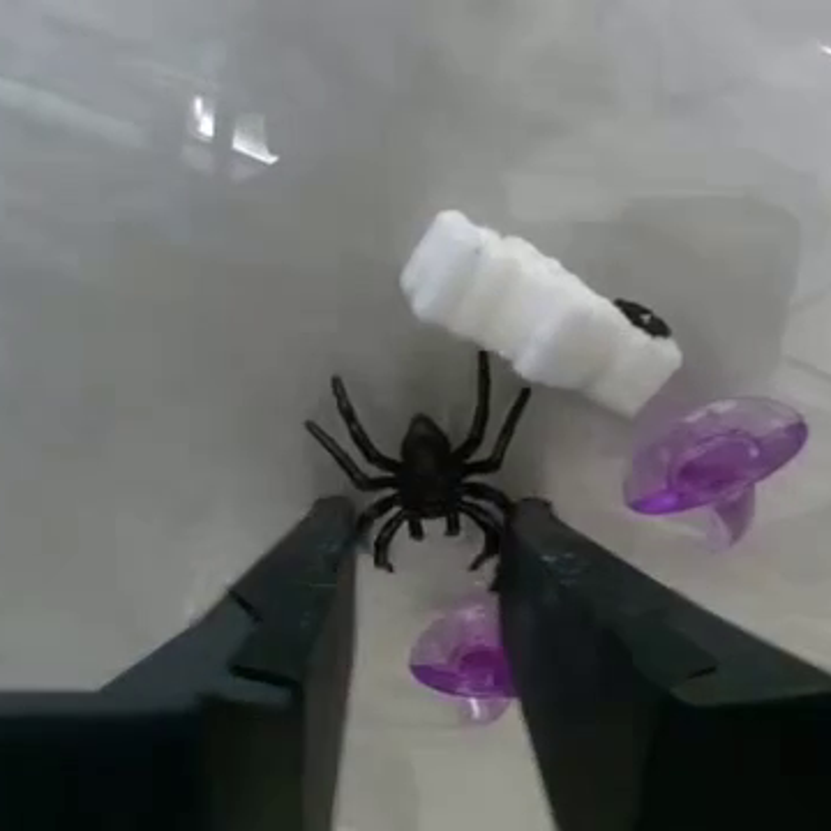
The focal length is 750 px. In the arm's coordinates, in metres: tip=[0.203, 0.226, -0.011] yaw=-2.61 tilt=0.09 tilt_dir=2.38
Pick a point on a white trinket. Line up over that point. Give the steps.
White trinket: pixel (543, 317)
Going straight down, the gripper lands at: (441, 538)
Error right in the picture ≈ 0.008 m
Error up in the picture ≈ 0.038 m
Picture right, in the arm's axes = (cos(yaw), sin(yaw)) = (cos(-2.61), sin(-2.61)) = (-0.862, -0.507)
Picture up, in the arm's axes = (-sin(yaw), cos(yaw)) = (0.507, -0.862)
Move = error right * picture right + error up * picture up = 0.008 * (-0.862, -0.507) + 0.038 * (0.507, -0.862) = (0.012, -0.037) m
Target = tip + move = (0.203, 0.226) + (0.012, -0.037) = (0.215, 0.189) m
Length of the move = sqrt(0.012^2 + (-0.037)^2) = 0.039 m
Already lined up (within 0.02 m)? 0.039 >= 0.02, so no
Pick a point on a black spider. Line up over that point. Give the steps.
Black spider: pixel (423, 481)
Going straight down, the gripper lands at: (441, 538)
Error right in the picture ≈ -0.004 m
Error up in the picture ≈ 0.014 m
Picture right, in the arm's axes = (cos(yaw), sin(yaw)) = (cos(-2.61), sin(-2.61)) = (-0.862, -0.507)
Picture up, in the arm's axes = (-sin(yaw), cos(yaw)) = (0.507, -0.862)
Move = error right * picture right + error up * picture up = -0.004 * (-0.862, -0.507) + 0.014 * (0.507, -0.862) = (0.011, -0.010) m
Target = tip + move = (0.203, 0.226) + (0.011, -0.010) = (0.214, 0.216) m
Length of the move = sqrt(0.011^2 + (-0.010)^2) = 0.015 m
Already lined up (within 0.02 m)? 0.015 < 0.02, so yes
